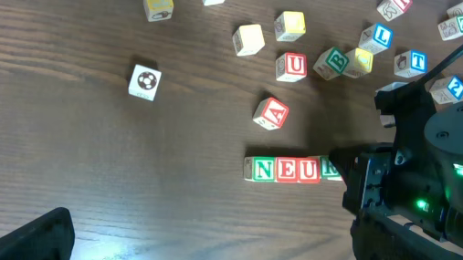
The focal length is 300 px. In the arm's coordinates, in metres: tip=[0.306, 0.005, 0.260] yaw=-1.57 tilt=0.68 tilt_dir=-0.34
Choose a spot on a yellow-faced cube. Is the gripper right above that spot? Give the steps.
Yellow-faced cube: pixel (158, 2)
Going straight down, the gripper lands at: (150, 188)
Gap right in the picture ≈ -0.002 m
Gap up in the picture ≈ 0.220 m
Picture right, in the arm's axes = (cos(yaw), sin(yaw)) = (cos(-1.57), sin(-1.57)) = (0.001, -1.000)
Picture up, in the arm's axes = (-sin(yaw), cos(yaw)) = (1.000, 0.001)
Move = gap right × picture right + gap up × picture up = -0.002 × (0.001, -1.000) + 0.220 × (1.000, 0.001) = (0.220, 0.002) m
Goal = tip + move = (0.306, 0.005) + (0.220, 0.002) = (0.526, 0.007) m
Length of the move = √(0.220² + 0.002²) = 0.220 m
Lined up (within 0.02 m)? 0.220 ≥ 0.02, so no
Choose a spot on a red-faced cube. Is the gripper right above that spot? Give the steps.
Red-faced cube: pixel (292, 61)
Going straight down, the gripper lands at: (150, 188)
Gap right in the picture ≈ 0.174 m
Gap up in the picture ≈ 0.163 m
Picture right, in the arm's axes = (cos(yaw), sin(yaw)) = (cos(-1.57), sin(-1.57)) = (0.001, -1.000)
Picture up, in the arm's axes = (-sin(yaw), cos(yaw)) = (1.000, 0.001)
Move = gap right × picture right + gap up × picture up = 0.174 × (0.001, -1.000) + 0.163 × (1.000, 0.001) = (0.163, -0.174) m
Goal = tip + move = (0.306, 0.005) + (0.163, -0.174) = (0.469, -0.169) m
Length of the move = √(0.163² + (-0.174)²) = 0.238 m
Lined up (within 0.02 m)? 0.238 ≥ 0.02, so no
